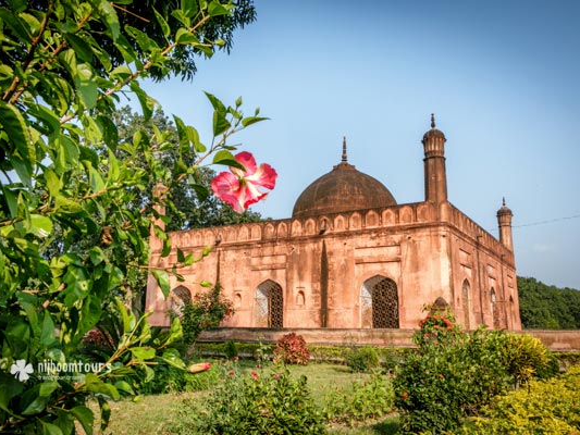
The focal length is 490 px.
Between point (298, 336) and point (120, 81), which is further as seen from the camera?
point (298, 336)

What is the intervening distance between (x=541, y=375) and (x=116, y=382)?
7854 mm

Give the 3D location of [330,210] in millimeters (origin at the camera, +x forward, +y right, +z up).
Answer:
(16627, 1372, 241)

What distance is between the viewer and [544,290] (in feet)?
116

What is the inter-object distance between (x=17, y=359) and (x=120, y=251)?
0.32 m

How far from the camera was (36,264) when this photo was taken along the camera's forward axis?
3.05ft

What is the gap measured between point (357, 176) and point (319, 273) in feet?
15.7

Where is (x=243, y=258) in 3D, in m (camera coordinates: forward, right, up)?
(15.89, -1.53, -1.34)

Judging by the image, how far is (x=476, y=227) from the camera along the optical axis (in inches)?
626

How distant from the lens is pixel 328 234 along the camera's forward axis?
14747mm

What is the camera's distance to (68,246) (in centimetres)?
125

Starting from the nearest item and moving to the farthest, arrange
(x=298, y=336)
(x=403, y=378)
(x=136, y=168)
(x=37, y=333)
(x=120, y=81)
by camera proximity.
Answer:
(x=37, y=333) → (x=120, y=81) → (x=136, y=168) → (x=403, y=378) → (x=298, y=336)

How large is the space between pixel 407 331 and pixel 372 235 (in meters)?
3.32

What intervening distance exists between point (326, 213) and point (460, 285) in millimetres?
4460

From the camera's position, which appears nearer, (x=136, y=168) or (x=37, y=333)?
(x=37, y=333)

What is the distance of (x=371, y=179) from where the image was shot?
18084 mm

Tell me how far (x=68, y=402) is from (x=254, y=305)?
581 inches

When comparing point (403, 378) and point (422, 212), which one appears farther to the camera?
point (422, 212)

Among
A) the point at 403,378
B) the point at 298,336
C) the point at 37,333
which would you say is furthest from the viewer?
the point at 298,336

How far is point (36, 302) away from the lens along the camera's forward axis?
969mm

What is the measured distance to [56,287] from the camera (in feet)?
3.59

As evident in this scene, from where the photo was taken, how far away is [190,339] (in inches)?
386

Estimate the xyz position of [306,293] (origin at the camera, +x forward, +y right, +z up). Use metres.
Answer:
(14.68, 0.49, -2.28)
